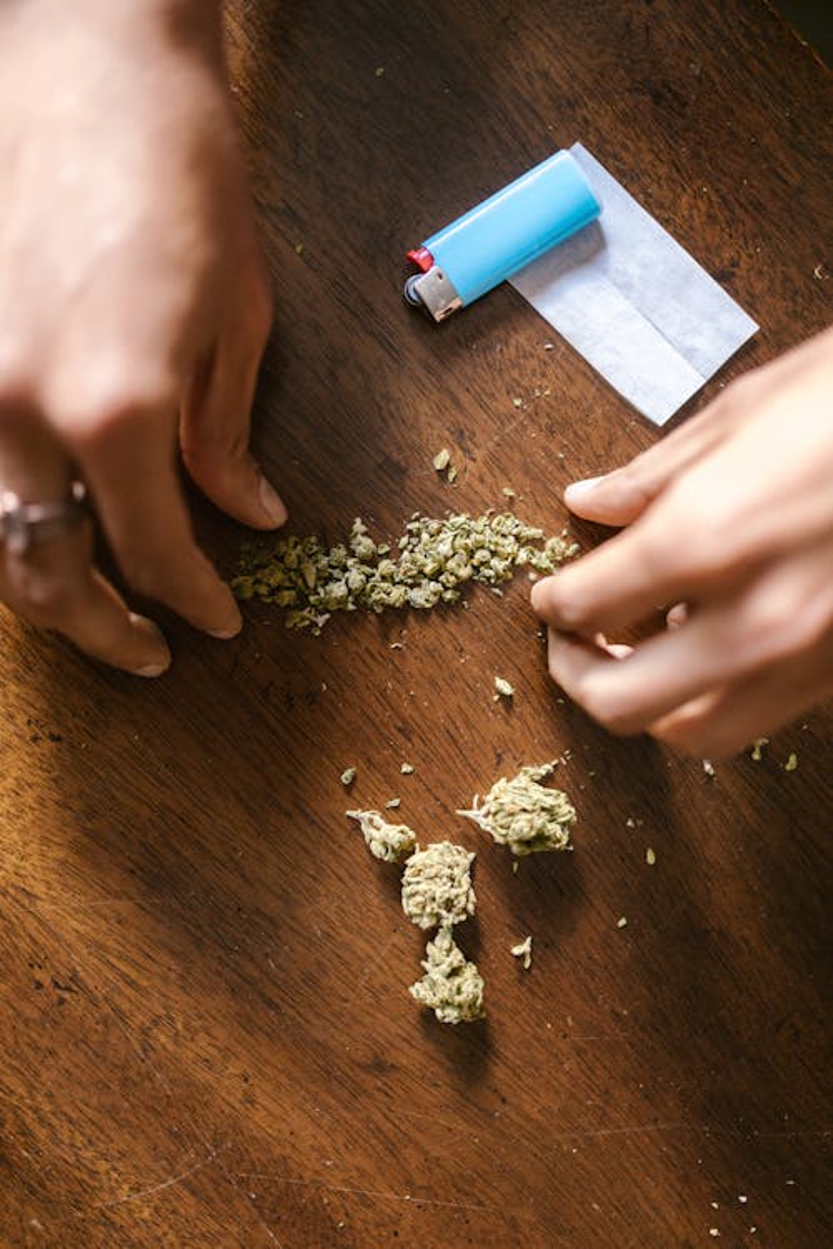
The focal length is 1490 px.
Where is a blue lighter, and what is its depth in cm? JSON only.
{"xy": [500, 235], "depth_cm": 40.4}
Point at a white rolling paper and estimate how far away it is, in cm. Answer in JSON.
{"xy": [635, 303], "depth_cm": 41.4}
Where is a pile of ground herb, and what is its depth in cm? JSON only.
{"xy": [395, 568], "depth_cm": 41.1}
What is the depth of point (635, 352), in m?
0.414
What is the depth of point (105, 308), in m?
0.319
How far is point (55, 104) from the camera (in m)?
0.325
